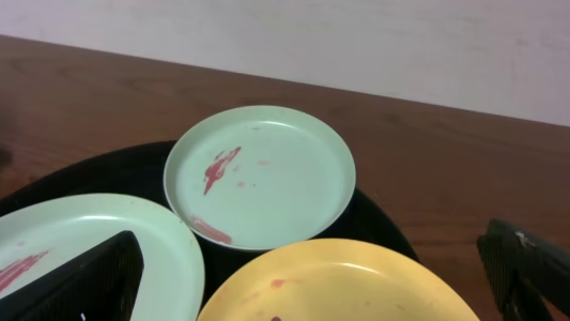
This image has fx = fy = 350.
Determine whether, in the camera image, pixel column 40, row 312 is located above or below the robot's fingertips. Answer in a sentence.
In the camera image, pixel column 40, row 312 is below the robot's fingertips.
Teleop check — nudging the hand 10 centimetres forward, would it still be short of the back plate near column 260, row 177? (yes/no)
Yes
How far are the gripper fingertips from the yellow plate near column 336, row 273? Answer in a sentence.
It's 19.2 centimetres.
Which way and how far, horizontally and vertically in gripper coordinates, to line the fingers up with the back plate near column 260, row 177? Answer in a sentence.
The in-plane displacement from the gripper axis to the back plate near column 260, row 177 amounts to 4.4 centimetres left and 12.4 centimetres down.
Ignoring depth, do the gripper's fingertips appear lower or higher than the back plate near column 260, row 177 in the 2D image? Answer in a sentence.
In the 2D image, the gripper's fingertips appear lower than the back plate near column 260, row 177.
